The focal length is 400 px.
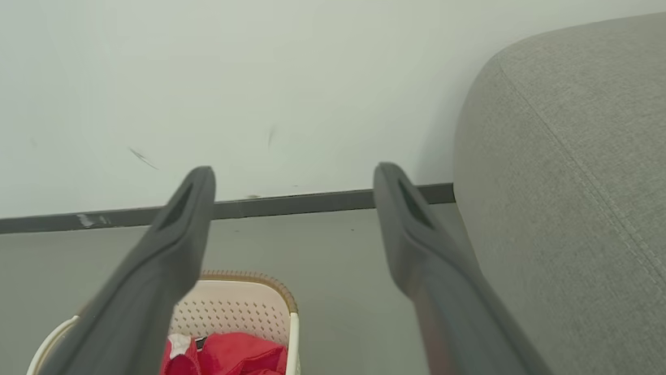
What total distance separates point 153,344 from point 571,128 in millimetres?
355

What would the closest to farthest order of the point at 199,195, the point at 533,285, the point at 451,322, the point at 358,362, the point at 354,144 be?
1. the point at 451,322
2. the point at 199,195
3. the point at 533,285
4. the point at 358,362
5. the point at 354,144

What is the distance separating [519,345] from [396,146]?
601mm

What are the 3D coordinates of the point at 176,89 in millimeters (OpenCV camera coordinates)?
(-240, -151, 590)

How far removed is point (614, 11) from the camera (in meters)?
0.51

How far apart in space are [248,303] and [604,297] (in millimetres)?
376

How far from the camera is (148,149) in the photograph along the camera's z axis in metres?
0.67

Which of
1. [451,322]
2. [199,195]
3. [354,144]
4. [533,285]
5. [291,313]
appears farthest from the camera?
[354,144]

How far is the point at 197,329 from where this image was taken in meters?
0.55

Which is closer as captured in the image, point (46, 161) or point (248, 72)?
point (248, 72)

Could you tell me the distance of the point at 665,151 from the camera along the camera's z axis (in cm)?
28.6

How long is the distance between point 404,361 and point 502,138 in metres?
0.31

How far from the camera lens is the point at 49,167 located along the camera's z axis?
697 millimetres

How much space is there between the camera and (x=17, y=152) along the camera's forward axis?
0.68 meters

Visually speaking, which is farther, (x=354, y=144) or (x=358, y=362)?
(x=354, y=144)

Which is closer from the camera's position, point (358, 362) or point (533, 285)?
point (533, 285)

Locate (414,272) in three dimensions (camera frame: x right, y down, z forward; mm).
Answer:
(16, 17, 84)

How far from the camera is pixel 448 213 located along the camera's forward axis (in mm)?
707

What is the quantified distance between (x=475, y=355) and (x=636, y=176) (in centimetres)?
28.1

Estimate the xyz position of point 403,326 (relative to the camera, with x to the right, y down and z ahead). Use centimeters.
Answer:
(9.5, 19.1, 58.4)

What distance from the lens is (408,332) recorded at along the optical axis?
577 millimetres

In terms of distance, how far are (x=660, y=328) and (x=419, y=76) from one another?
1.358 ft

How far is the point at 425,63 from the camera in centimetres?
56.3
